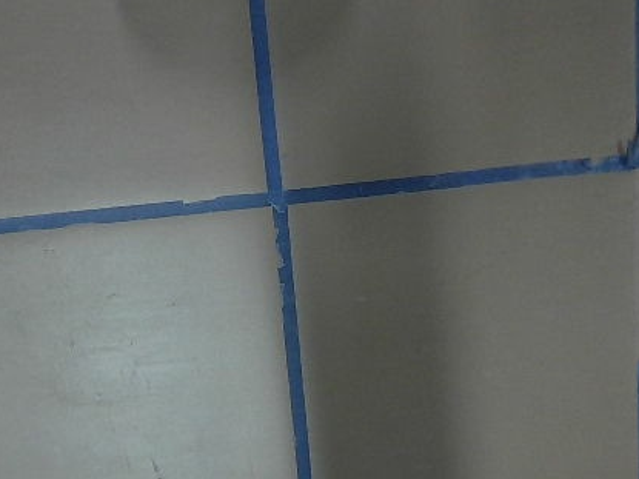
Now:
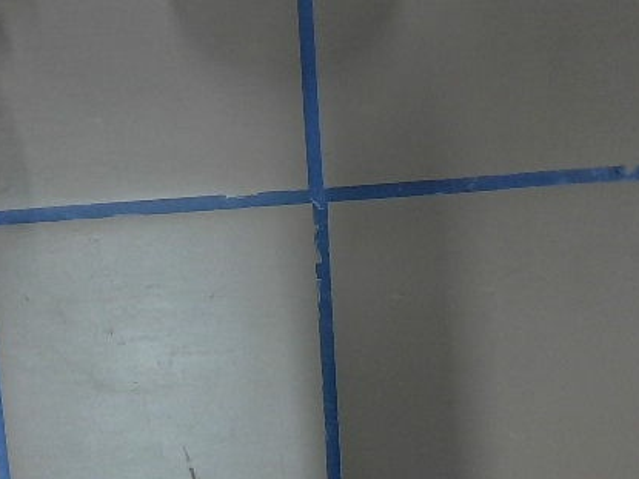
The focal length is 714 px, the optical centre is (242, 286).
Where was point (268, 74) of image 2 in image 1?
[222, 75]
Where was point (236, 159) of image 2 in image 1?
[192, 163]
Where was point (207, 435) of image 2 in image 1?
[174, 445]
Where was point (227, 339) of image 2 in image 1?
[190, 347]
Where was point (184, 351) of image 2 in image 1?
[147, 361]
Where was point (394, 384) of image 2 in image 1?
[363, 387]
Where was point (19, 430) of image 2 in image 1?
out of view
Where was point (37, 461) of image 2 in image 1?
[3, 477]
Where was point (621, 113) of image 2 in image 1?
[585, 104]
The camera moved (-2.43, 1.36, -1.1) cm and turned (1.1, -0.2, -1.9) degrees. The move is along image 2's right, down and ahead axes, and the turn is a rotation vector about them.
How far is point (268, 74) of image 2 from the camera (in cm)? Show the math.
In image 1: (222, 75)
Lens distortion: small
Without the rotation = (222, 75) rotated by (-1.1, 0.2, 1.9) degrees = (231, 89)
Disparity in x = 231 - 268 = -37 px
Pixels from centre = 231 - 242 = -11 px
Depth = (focal length · move right - pixels from centre · move ahead) / disparity = (714 · (-2.43) - (-11) · (-1.1)) / (-37) = (-1735.02 - 12.1) / (-37) = -1747.12 / (-37) = 47.2 cm
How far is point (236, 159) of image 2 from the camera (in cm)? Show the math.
In image 1: (192, 163)
Lens distortion: small
Without the rotation = (192, 163) rotated by (-1.1, 0.2, 1.9) degrees = (199, 176)
Disparity in x = 199 - 236 = -37 px
Pixels from centre = 199 - 242 = -43 px
Depth = (focal length · move right - pixels from centre · move ahead) / disparity = (714 · (-2.43) - (-43) · (-1.1)) / (-37) = (-1735.02 - 47.3) / (-37) = -1782.32 / (-37) = 48.2 cm
